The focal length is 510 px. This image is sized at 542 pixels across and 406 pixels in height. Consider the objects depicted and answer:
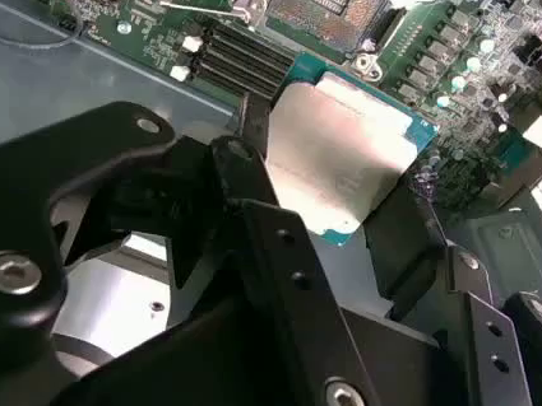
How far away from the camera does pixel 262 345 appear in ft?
0.238

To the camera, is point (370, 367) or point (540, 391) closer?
point (370, 367)

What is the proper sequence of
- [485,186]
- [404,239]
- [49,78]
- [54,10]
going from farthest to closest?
[485,186] → [54,10] → [49,78] → [404,239]

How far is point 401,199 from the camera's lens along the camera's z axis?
14.2 centimetres

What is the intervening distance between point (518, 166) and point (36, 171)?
31.5 cm

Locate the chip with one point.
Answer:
[339, 157]

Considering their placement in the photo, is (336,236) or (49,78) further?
(49,78)

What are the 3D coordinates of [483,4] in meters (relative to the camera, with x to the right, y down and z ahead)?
(0.121, -0.113, 0.276)

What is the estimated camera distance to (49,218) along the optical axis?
74 mm

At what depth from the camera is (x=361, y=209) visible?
0.493 ft

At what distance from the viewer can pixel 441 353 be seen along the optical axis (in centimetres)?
9.0

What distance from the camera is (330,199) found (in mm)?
149

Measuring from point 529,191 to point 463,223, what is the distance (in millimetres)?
45

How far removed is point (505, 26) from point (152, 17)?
0.206 metres

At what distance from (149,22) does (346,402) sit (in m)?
0.280

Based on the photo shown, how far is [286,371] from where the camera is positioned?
6.5 cm

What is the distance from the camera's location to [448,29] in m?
0.281

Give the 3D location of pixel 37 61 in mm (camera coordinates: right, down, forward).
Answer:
(-124, -75, 269)
